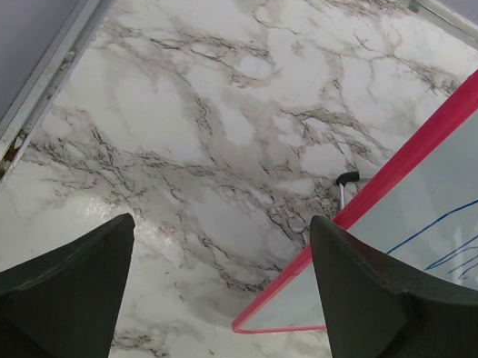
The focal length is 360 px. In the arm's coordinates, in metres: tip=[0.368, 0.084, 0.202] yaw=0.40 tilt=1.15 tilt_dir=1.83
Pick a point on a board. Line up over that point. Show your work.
Board: pixel (441, 208)
Spot straight below the gripper: (172, 249)
Offset right in the image ≈ 0.081 m
Offset up in the image ≈ 0.005 m
Image right, in the arm's axes = (cos(yaw), sin(yaw)) = (cos(0.40), sin(0.40)) = (0.921, 0.389)
Image up, in the arm's axes = (-sin(yaw), cos(yaw)) = (-0.389, 0.921)
Move = offset right × image right + offset up × image up = 0.081 × (0.921, 0.389) + 0.005 × (-0.389, 0.921) = (0.073, 0.036) m
Goal = tip + move = (0.368, 0.084) + (0.073, 0.036) = (0.441, 0.120) m
Length of the move = √(0.073² + 0.036²) = 0.081 m
Lined up already (within 0.02 m)? 0.081 ≥ 0.02, so no
